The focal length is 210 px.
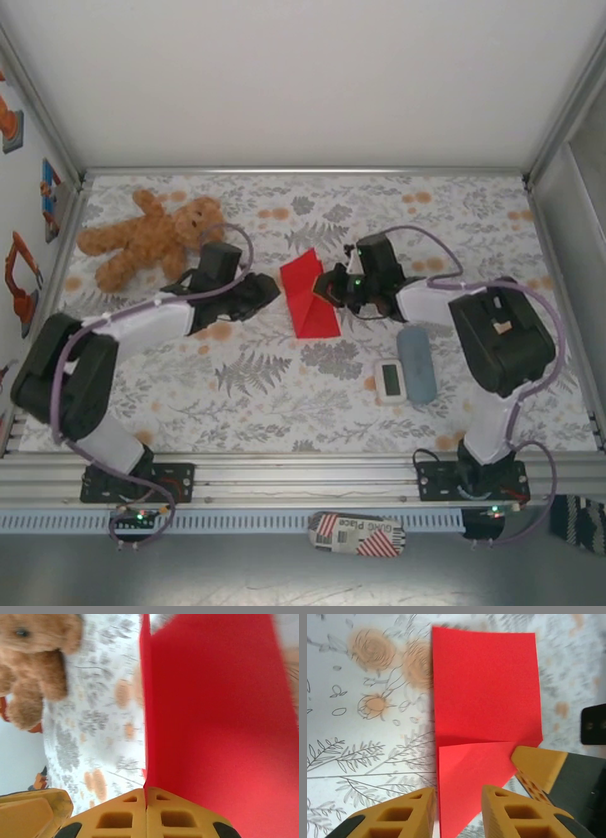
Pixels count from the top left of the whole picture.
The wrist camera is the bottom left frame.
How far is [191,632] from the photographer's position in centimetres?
13.1

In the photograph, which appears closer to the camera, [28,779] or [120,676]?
[120,676]

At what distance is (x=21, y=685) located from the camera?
1.295 ft

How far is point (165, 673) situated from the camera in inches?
6.03

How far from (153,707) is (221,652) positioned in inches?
2.66

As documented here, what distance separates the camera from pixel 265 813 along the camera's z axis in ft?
0.357

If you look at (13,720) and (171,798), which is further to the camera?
(13,720)

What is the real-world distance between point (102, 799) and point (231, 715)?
8.91 inches

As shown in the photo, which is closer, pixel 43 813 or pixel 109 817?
pixel 109 817

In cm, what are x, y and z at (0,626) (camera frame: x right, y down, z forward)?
(-18.5, -12.4, 25.3)

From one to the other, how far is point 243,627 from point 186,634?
0.126 ft

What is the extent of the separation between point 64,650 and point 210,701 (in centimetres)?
24.6

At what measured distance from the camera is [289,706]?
0.095m

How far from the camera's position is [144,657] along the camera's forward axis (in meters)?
0.171

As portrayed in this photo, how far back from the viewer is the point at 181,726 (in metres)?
0.146

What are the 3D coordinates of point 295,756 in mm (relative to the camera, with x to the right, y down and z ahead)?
(66, 14, 96)

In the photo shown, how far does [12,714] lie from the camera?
1.353 feet
